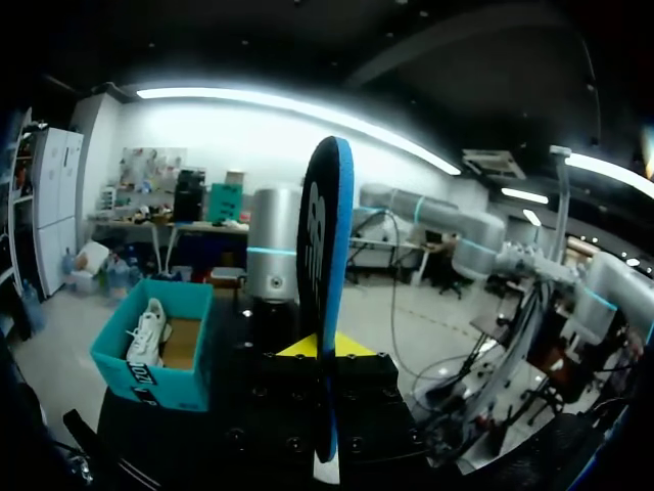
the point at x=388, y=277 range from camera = 158 inches.
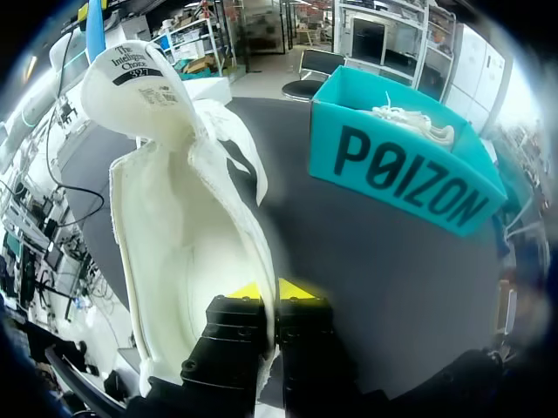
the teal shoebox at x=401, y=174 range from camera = 9 inches.
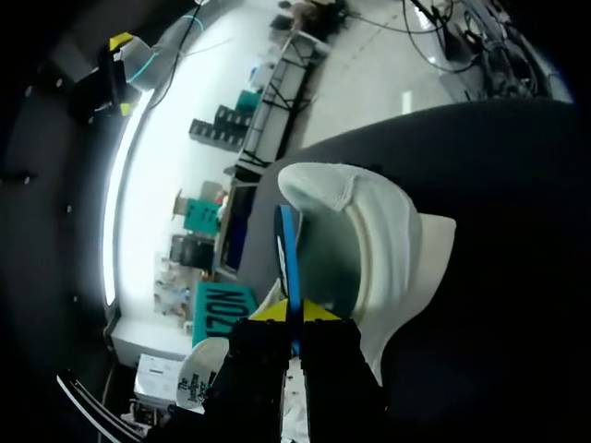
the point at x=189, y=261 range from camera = 88 inches.
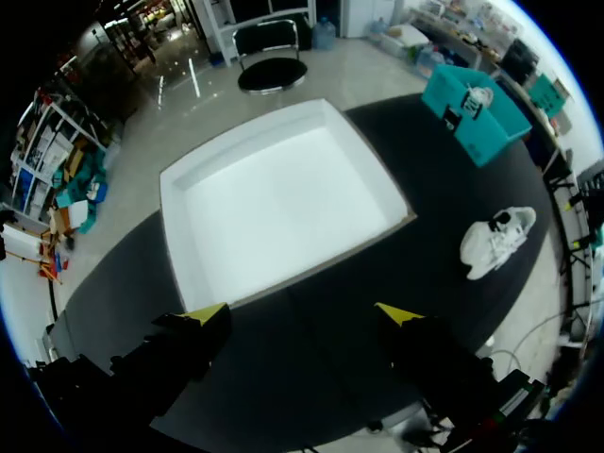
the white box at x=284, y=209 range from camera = 15 inches.
